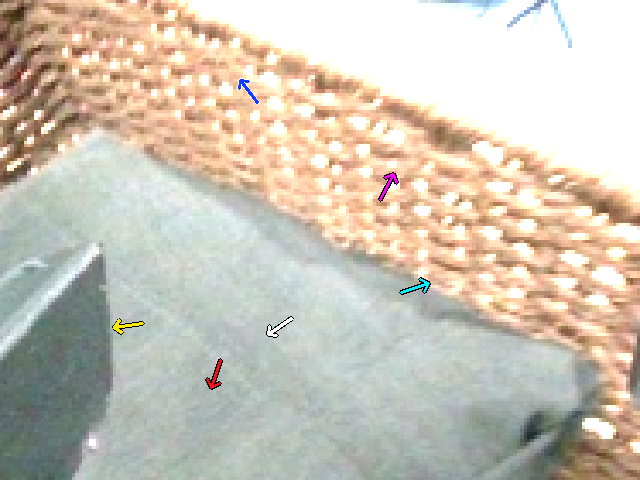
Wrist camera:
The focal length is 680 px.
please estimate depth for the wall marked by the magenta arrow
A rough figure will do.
Approximately 9 inches
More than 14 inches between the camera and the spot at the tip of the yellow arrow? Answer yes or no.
No
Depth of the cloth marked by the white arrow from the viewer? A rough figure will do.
Approximately 9 inches
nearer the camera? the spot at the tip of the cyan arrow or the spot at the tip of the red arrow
The spot at the tip of the red arrow
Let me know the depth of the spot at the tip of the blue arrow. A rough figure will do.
Approximately 10 inches
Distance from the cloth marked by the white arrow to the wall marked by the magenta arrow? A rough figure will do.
Approximately 3 inches
